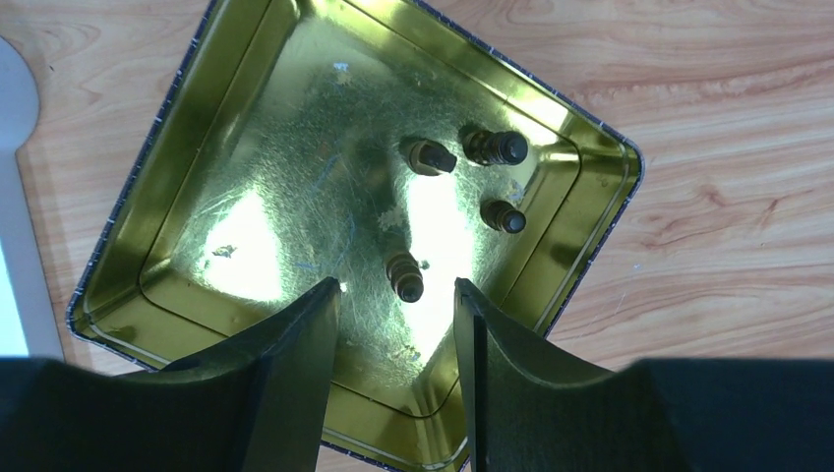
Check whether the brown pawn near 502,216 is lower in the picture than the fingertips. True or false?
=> false
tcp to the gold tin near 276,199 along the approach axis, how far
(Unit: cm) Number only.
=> 6.1
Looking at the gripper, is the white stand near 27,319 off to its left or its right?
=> left
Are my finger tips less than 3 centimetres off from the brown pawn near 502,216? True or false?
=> false
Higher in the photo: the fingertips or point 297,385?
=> the fingertips
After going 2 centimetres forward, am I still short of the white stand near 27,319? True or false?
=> false
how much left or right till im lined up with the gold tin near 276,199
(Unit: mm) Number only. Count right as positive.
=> -59
